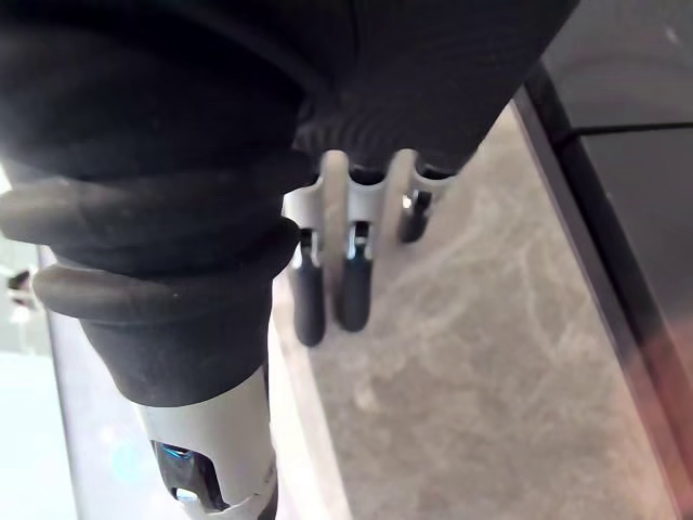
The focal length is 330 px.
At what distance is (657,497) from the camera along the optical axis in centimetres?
19.7

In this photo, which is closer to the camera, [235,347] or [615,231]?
[235,347]

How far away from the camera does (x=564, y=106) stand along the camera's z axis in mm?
245

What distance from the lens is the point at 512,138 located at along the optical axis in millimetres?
235

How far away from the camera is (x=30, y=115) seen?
0.03m

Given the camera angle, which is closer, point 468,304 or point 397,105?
point 397,105

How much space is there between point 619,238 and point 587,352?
9.3cm

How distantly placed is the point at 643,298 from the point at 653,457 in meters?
0.10

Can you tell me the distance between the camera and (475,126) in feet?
0.26

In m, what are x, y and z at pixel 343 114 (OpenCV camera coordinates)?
(0.001, -0.034, 0.070)

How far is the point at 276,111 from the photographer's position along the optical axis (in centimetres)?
4.8

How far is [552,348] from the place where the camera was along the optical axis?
20.4 centimetres

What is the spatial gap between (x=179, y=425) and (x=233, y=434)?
0.038ft

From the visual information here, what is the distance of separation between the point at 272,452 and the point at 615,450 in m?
0.23

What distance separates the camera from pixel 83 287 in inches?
1.93

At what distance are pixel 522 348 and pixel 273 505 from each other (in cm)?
17.1

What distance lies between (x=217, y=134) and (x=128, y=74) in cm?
1.1

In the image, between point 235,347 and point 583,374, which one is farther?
point 583,374

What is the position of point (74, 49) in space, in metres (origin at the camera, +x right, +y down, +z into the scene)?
(-0.026, -0.022, 0.031)

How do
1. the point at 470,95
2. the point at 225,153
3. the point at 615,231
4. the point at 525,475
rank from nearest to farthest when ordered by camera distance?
the point at 225,153 < the point at 470,95 < the point at 525,475 < the point at 615,231

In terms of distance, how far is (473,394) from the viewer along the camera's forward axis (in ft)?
0.61

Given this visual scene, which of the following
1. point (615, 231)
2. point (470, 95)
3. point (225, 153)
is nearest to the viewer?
point (225, 153)

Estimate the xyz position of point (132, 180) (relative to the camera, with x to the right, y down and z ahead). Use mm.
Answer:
(-25, -11, 41)
